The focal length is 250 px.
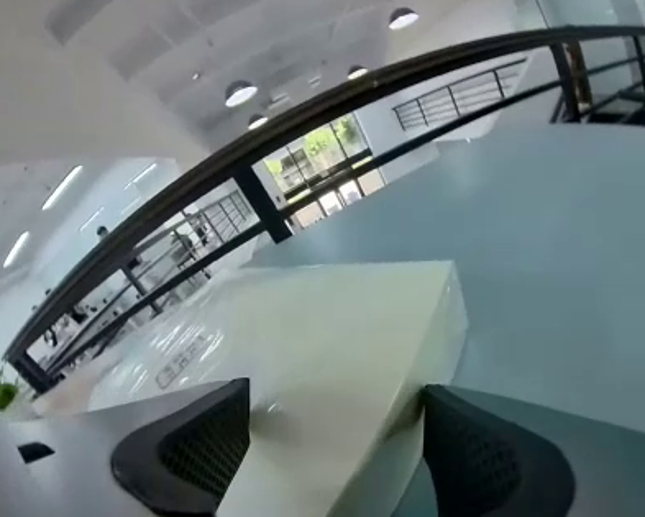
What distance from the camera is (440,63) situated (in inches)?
23.37

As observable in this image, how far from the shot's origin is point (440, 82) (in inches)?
189.56

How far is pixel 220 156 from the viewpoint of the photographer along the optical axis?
2.004 feet

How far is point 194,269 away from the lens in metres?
0.73

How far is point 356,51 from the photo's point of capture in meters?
5.27

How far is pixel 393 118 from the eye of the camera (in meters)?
7.19

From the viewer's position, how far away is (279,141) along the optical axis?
0.64 meters

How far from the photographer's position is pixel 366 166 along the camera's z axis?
27.78 inches
